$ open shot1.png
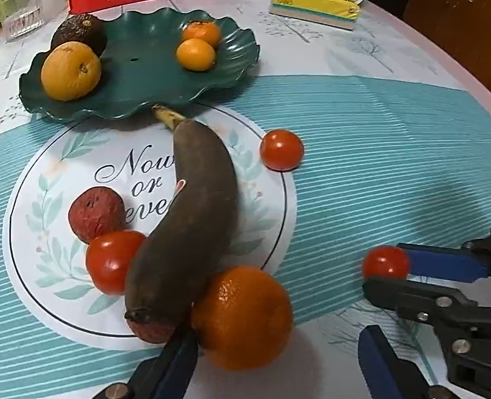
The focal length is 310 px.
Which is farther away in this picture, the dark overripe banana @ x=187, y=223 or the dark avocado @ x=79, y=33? The dark avocado.
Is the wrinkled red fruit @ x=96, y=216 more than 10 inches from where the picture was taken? Nope.
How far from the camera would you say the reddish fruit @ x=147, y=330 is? ~4.1 inches.
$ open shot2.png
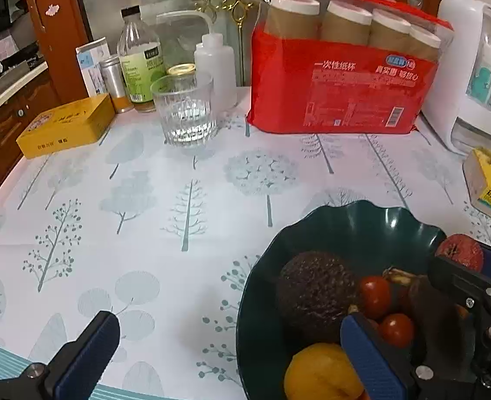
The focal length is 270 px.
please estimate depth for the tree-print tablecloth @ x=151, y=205 ~11.0 inches.
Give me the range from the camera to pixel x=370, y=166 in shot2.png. ~12.8 inches.
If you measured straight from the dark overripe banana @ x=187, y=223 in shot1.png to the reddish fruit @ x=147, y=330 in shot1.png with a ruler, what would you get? ~1.8 inches.
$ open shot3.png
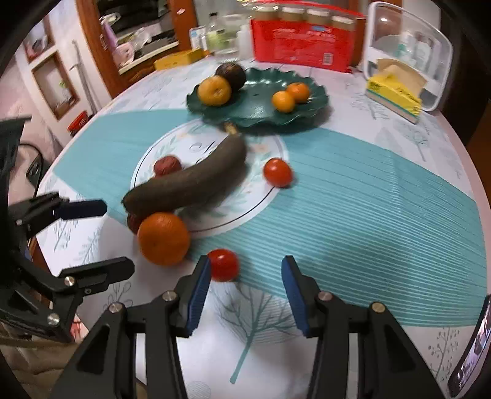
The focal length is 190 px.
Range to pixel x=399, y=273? ~5.0 inches.
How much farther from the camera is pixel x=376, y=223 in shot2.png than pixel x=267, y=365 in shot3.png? 5.0 inches.
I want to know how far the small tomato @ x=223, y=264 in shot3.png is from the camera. ~5.1 inches.
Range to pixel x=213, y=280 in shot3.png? ~5.2 inches.
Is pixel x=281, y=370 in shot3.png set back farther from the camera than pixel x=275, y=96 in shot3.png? Nope.
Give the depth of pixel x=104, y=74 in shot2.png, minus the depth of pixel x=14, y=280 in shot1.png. 9.9 inches.
